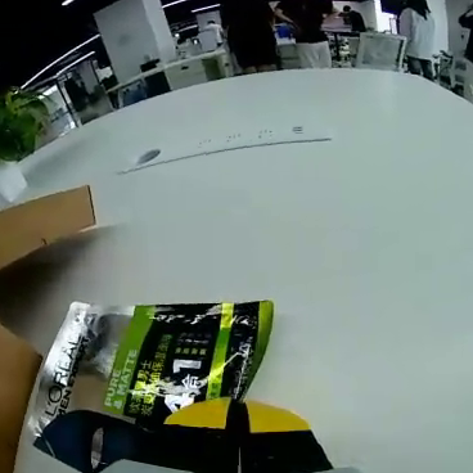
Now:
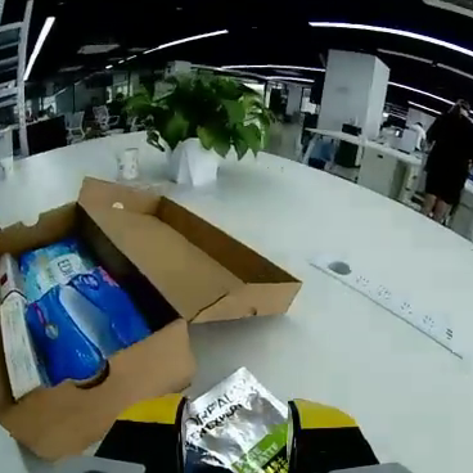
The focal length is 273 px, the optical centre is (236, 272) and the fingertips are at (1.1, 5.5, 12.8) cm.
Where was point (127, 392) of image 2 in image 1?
out of view
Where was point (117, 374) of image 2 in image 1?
out of view
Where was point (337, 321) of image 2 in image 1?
[159, 195]
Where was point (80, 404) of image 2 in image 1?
out of view
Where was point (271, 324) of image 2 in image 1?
[94, 245]
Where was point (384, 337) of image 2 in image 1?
[220, 172]
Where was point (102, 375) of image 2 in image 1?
out of view
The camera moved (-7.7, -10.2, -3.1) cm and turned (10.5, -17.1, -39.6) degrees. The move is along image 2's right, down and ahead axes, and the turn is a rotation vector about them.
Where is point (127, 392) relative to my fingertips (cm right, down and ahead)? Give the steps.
In image 1: out of view, so can't triangulate
Estimated depth ~ 17.1 cm
Right of the camera ~ -7.8 cm
Down from the camera ~ 8.6 cm
Offset = (right, down, depth) - fingertips = (-7.8, 8.6, 17.1) - (1.1, 5.5, 12.8) = (-8.9, 3.1, 4.3) cm
Between the fingers? no
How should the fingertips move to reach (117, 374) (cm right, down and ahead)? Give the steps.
In image 1: out of view, so can't triangulate
Estimated depth ~ 15.6 cm
Right of the camera ~ -7.7 cm
Down from the camera ~ 6.6 cm
Offset = (right, down, depth) - fingertips = (-7.7, 6.6, 15.6) - (1.1, 5.5, 12.8) = (-8.8, 1.1, 2.8) cm
Between the fingers? no
